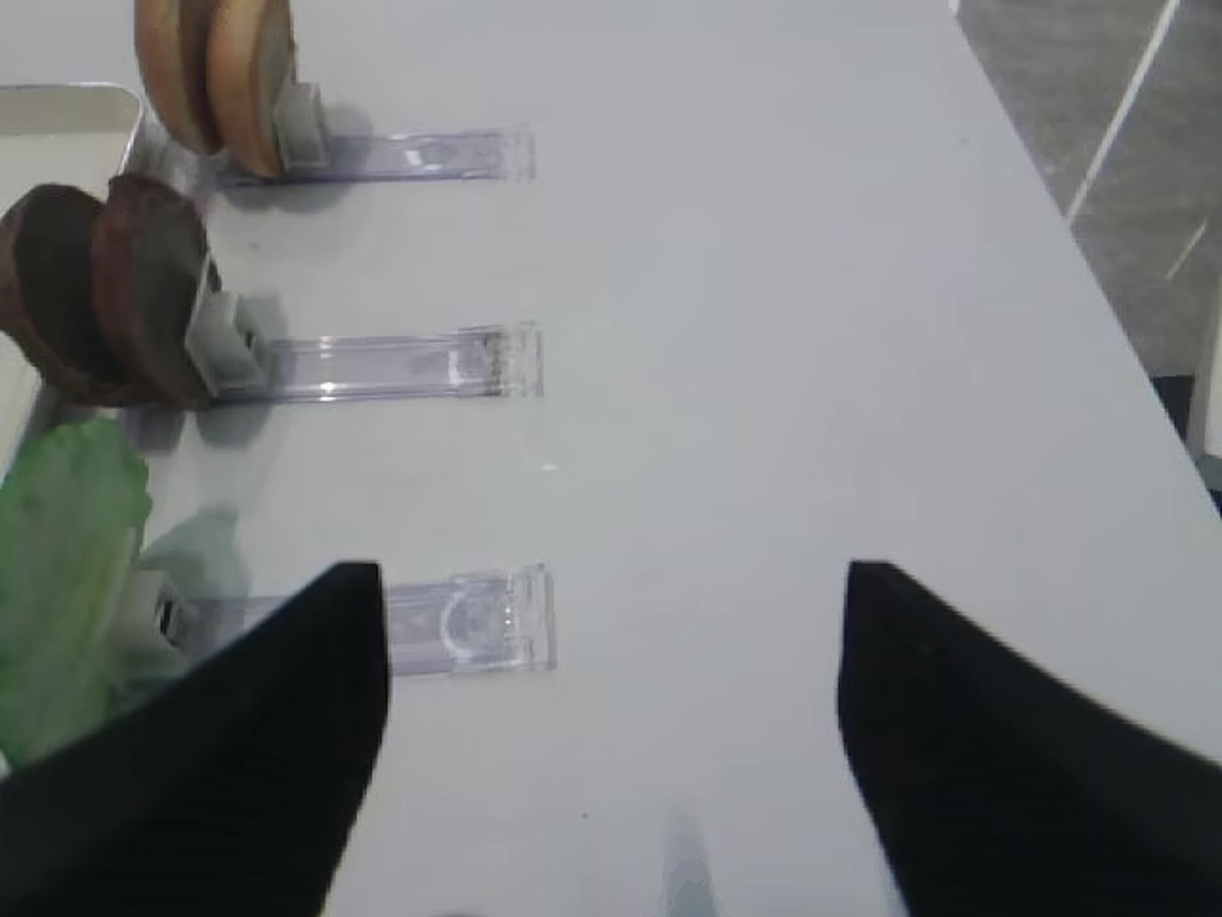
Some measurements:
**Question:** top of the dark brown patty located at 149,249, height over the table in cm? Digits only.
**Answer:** 9.4

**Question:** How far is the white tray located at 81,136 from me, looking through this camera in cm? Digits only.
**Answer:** 50.8

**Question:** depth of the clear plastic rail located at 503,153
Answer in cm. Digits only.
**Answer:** 50.9

